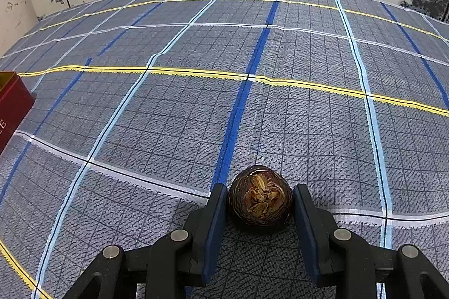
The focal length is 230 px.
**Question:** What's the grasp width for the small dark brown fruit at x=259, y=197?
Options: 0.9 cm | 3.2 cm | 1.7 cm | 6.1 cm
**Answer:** 3.2 cm

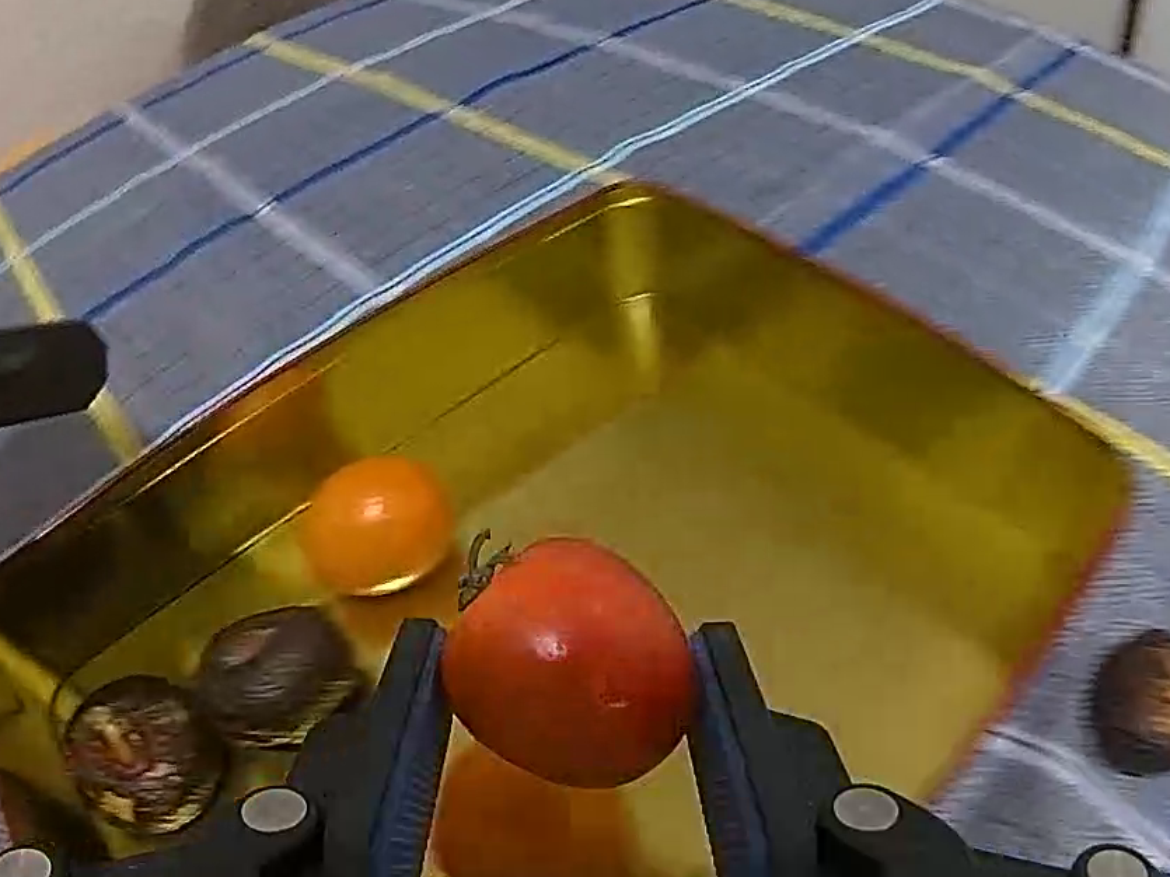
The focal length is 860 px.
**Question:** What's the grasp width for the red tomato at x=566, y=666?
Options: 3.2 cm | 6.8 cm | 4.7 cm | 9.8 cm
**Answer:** 3.2 cm

